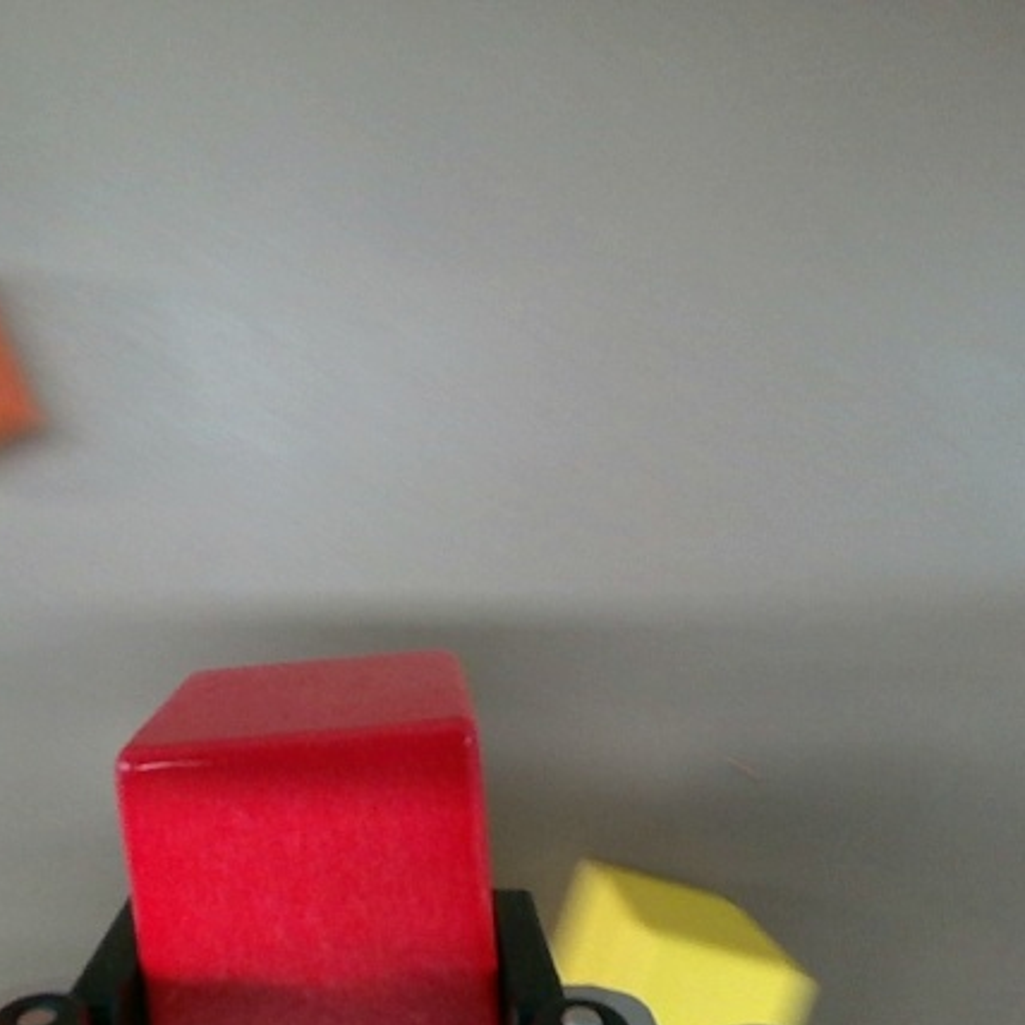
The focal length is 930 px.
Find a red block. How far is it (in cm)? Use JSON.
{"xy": [300, 801], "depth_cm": 12.5}
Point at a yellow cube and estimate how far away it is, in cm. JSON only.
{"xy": [666, 944], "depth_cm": 25.6}
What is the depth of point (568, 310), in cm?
28.0
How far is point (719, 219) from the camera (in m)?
0.281
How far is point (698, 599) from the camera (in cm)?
29.1
